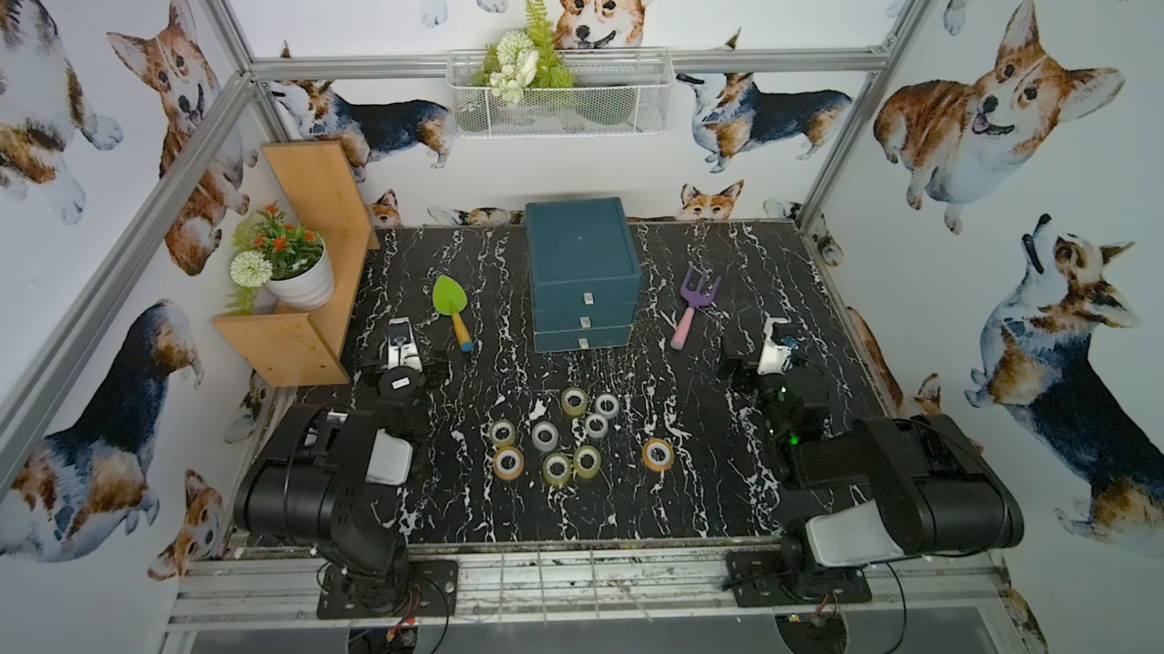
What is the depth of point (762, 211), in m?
1.27
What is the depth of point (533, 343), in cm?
98.1
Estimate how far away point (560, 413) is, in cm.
93.4
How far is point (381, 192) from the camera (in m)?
1.21
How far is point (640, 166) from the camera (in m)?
1.16
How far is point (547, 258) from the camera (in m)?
0.87
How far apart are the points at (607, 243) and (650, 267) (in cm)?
29.1
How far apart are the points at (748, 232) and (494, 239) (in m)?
0.62
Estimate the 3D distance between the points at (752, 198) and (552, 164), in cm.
50.3
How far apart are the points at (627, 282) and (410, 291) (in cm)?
51.3
